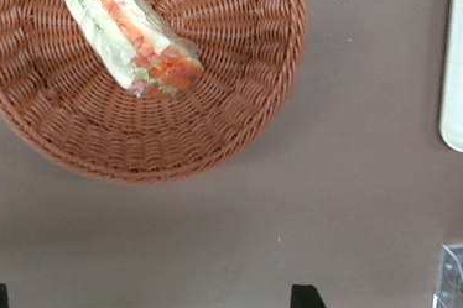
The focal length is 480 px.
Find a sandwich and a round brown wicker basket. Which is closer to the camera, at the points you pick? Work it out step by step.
Sandwich: pixel (130, 21), depth ≈ 36.0 cm
Round brown wicker basket: pixel (19, 100), depth ≈ 44.3 cm
Comparison: 36.0 < 44.3
Answer: sandwich
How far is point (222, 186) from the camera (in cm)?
53.0
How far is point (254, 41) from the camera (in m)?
0.461
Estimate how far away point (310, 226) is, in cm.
55.3
